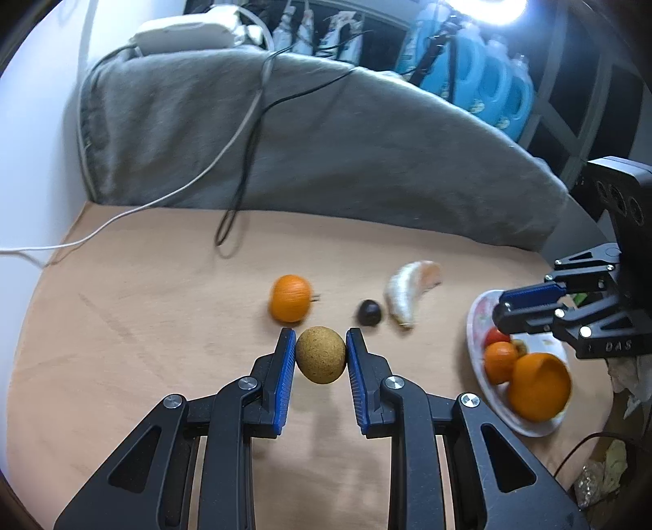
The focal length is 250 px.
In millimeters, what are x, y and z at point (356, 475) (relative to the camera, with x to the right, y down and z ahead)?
(22, 131, 121)

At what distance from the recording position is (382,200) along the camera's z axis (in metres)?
0.311

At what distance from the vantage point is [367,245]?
0.293 metres

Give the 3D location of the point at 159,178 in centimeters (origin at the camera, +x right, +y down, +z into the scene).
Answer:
(-19.2, -10.9, 23.7)

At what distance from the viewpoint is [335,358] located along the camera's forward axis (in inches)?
4.21

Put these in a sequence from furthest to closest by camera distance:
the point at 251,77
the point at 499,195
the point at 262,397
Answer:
the point at 499,195, the point at 251,77, the point at 262,397

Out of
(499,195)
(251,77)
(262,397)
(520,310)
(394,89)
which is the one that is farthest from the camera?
(499,195)

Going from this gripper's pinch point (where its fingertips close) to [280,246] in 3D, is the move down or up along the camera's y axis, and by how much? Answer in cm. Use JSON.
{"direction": "up", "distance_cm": 6.1}

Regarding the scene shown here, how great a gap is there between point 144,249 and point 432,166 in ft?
1.136

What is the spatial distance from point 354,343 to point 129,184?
31.1cm

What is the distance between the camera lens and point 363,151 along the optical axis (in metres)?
0.257

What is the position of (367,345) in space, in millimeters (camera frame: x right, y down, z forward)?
(38, 61, 199)

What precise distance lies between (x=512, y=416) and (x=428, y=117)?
12.45 inches

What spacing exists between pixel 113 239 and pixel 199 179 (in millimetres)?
123

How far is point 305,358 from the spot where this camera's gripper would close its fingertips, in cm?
2.5

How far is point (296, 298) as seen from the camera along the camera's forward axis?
184 mm

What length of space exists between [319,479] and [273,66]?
13.09 inches

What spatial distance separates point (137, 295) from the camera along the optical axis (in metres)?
0.173

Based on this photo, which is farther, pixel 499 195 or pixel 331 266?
pixel 499 195

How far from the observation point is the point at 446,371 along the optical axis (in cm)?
19.4

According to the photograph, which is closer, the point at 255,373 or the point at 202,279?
the point at 255,373

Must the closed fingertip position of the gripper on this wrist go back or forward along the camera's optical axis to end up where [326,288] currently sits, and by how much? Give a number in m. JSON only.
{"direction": "forward", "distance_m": 0.102}

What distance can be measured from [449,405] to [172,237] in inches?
10.65

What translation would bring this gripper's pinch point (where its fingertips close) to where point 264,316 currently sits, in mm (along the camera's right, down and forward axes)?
(-46, 1, 66)

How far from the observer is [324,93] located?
0.673 ft

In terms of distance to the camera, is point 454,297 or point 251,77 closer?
point 251,77

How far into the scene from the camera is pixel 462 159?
27.1cm
